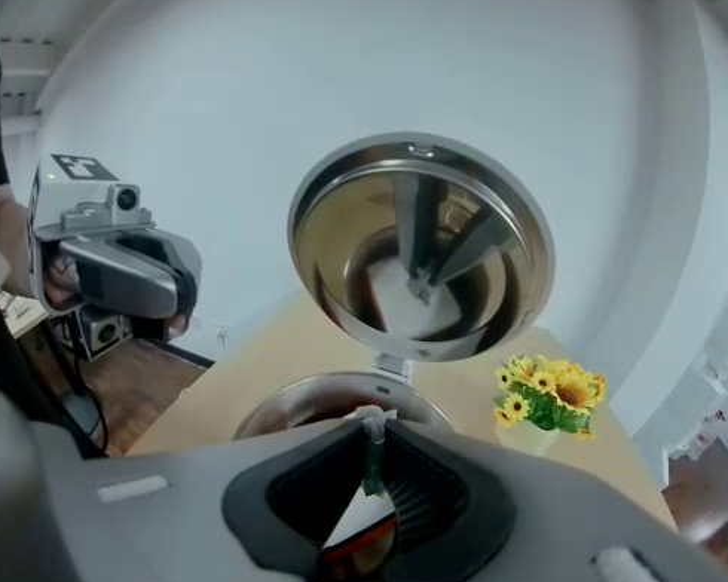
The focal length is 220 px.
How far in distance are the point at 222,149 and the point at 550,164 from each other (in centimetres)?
125.9

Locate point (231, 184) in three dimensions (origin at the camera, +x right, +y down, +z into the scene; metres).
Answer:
(-0.567, -0.461, 0.848)

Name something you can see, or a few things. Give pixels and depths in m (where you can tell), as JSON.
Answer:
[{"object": "tea bag", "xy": [373, 452], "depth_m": 0.095}, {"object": "steel-lined lid", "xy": [421, 247]}]

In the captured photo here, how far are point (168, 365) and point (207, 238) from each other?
1449mm

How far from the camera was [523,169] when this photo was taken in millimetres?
616

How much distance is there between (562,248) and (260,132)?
1.227m

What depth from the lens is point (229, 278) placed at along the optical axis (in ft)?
3.418

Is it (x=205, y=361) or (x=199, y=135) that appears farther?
(x=205, y=361)

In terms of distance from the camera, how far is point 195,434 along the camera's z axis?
341mm

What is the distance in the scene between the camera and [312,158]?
751 millimetres

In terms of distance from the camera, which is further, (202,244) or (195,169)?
(202,244)

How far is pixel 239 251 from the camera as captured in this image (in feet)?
3.171

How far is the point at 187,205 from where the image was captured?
93.1 centimetres

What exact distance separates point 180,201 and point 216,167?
1.014 ft

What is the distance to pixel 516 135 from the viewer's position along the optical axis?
581 mm

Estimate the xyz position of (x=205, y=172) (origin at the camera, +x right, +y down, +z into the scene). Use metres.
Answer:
(-0.712, -0.543, 0.847)

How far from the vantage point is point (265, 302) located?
1046mm

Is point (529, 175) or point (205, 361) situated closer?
point (529, 175)
